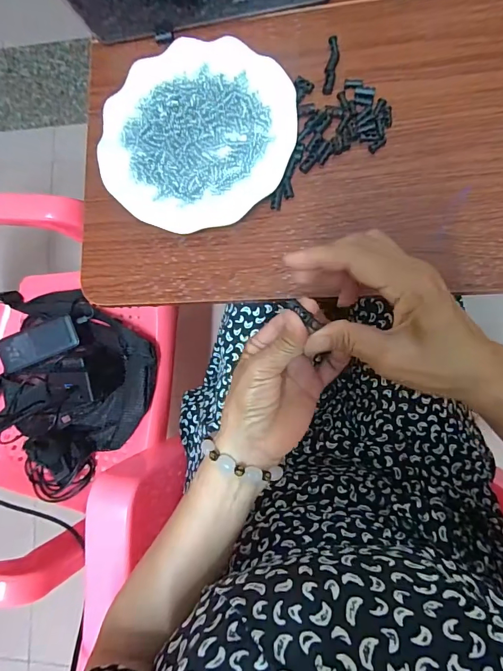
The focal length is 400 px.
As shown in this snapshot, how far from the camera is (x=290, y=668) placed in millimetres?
199

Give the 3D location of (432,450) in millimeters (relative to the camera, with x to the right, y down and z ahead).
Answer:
(189, 120, 417)

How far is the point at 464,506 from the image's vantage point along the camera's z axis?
402 millimetres

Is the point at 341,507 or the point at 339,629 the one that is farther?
the point at 341,507

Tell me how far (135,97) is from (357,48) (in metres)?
0.216

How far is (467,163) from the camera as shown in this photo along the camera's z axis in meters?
0.355

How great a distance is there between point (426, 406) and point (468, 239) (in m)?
0.177

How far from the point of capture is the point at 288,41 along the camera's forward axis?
394 mm

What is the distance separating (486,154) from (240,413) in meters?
0.311

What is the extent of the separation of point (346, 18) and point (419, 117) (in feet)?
0.418

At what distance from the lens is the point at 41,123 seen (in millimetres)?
1024

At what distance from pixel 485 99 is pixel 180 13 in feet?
0.972

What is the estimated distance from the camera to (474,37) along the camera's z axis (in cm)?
36.1

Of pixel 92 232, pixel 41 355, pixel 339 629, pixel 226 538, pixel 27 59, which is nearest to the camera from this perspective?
pixel 339 629

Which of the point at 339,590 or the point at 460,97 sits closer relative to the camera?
the point at 339,590

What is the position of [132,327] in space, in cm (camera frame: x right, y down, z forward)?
(-18.6, -1.3, 62.7)

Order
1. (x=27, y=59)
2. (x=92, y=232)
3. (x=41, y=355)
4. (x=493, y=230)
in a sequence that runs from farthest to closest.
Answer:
(x=27, y=59) > (x=41, y=355) > (x=92, y=232) > (x=493, y=230)

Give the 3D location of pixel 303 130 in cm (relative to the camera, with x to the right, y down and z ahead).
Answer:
(4.8, -19.2, 37.4)

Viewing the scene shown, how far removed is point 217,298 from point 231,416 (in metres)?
0.131

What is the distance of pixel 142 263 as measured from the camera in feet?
1.303

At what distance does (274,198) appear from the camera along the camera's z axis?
1.219 feet

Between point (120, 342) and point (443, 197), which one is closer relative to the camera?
point (443, 197)

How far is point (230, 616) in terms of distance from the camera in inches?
8.72
